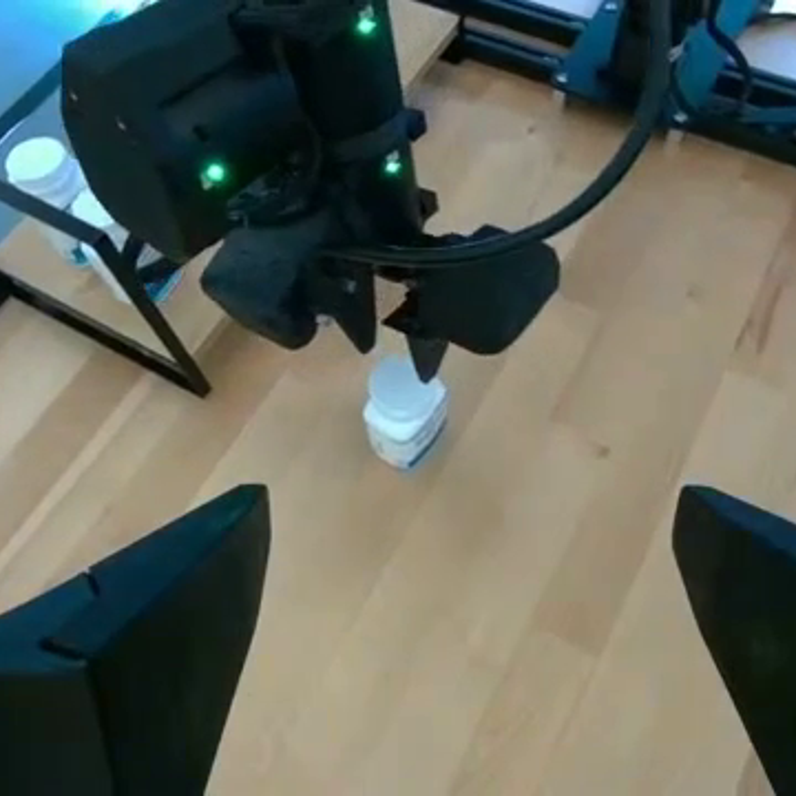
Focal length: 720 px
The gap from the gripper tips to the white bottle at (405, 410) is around 314 mm.
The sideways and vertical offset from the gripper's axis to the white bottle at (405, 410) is 10 mm to the left and 91 mm down.
